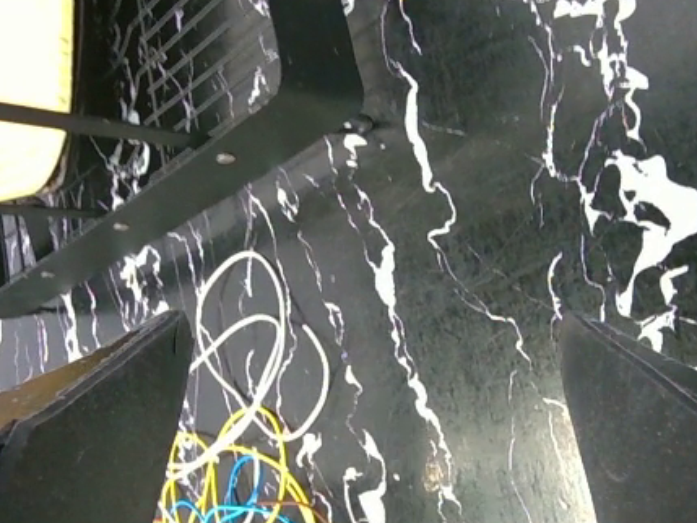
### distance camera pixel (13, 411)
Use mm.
Roughly 90 millimetres

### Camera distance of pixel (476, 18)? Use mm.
Roughly 266 millimetres

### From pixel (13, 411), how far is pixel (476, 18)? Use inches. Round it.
Roughly 9 inches

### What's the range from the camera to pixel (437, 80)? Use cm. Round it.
Roughly 28 centimetres

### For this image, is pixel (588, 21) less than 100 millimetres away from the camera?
No

